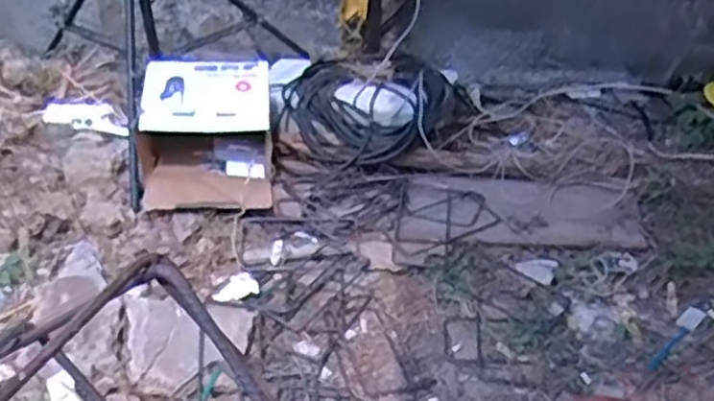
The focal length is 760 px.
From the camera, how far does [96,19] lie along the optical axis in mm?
1595

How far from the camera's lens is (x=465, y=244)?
1259 millimetres

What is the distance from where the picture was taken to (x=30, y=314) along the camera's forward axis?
1.07m

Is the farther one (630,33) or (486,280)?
(630,33)

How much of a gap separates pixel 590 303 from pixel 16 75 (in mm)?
1167

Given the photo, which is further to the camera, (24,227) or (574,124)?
(574,124)

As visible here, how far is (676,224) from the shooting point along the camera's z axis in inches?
49.71

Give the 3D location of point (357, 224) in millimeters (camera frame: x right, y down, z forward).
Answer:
(1, 41, 1265)

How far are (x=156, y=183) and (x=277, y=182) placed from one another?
0.21 metres

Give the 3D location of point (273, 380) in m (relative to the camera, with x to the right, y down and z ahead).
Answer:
(-0.114, 0.244, 1.034)

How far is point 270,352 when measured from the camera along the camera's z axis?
1.06 meters

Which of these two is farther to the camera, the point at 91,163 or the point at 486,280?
the point at 91,163

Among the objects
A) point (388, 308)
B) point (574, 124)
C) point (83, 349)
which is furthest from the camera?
point (574, 124)

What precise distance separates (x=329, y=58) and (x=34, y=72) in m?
0.59

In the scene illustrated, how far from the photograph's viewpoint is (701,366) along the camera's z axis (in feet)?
3.49

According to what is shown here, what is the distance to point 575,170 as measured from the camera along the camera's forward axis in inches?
55.15

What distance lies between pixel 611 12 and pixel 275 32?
0.68 meters

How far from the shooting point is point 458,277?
1.20m

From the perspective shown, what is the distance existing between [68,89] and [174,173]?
1.218 ft

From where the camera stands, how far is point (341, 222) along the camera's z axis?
1256 millimetres

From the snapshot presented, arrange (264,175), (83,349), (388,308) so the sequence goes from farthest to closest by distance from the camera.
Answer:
(264,175) → (388,308) → (83,349)

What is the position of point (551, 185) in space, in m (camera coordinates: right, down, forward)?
(0.348, -0.027, 1.364)

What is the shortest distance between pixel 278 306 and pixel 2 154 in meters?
0.58
